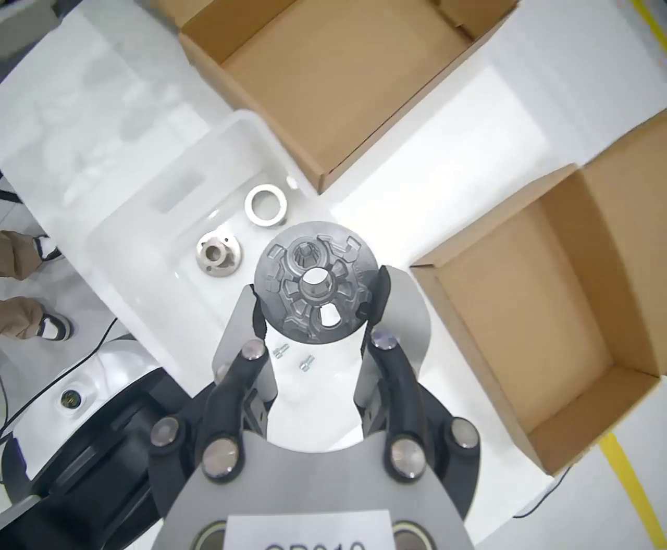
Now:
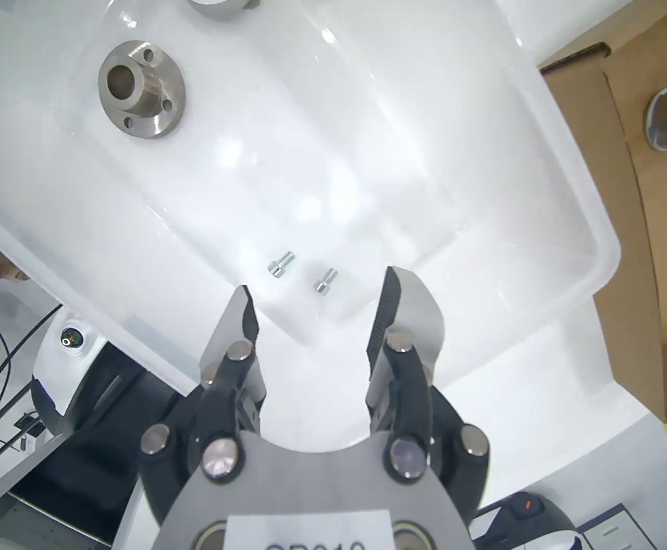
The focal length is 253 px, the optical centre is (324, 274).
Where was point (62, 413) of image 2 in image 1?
[31, 478]
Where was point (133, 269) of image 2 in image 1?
[183, 349]
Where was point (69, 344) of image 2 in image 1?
[67, 405]
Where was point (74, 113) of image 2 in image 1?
[176, 257]
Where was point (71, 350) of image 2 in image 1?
[66, 411]
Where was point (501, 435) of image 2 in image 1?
hidden
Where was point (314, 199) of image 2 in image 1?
hidden
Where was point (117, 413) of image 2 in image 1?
[90, 483]
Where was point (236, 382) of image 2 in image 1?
on the gripper
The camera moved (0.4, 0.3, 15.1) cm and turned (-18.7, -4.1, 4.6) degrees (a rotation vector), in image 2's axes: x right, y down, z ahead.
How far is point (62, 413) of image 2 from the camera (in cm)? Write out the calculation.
Match in image 1: (31, 478)
Lens distortion: too large to triangulate
Estimated depth ≈ 55.5 cm
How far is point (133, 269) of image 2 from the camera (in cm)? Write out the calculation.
Match in image 1: (183, 349)
Lens distortion: small
Corrected for the turn = (183, 349) rotated by (18.7, 4.1, -4.6) degrees = (214, 273)
Shift in x = 214 − 133 = 81 px
Pixels from centre = 214 − 324 = -110 px
Depth = (focal length × move right − pixels from centre × move ahead) ÷ shift = (253 × 0.4 − (-110) × 15.1) ÷ 81 = (101.2 − (-1661)) ÷ 81 = 1762.2 ÷ 81 = 21.8 cm
